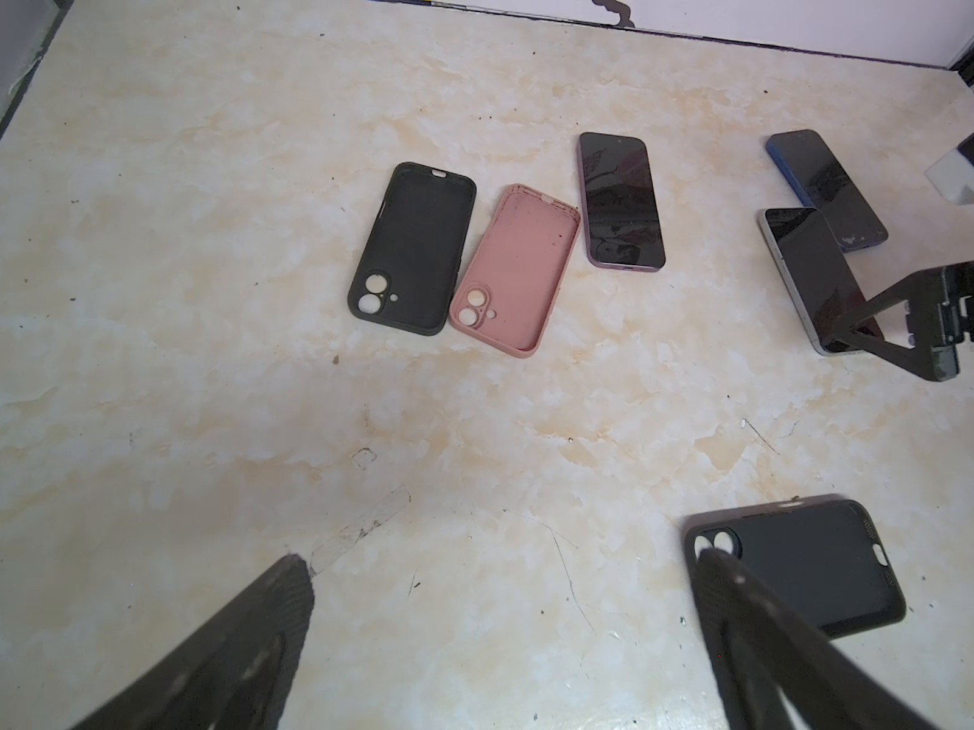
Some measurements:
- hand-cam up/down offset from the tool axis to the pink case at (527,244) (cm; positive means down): -0.4
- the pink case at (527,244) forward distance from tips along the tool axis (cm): 29.4
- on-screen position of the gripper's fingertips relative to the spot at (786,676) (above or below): above
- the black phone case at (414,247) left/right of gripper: left
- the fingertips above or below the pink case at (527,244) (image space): below
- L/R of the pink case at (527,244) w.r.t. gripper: right
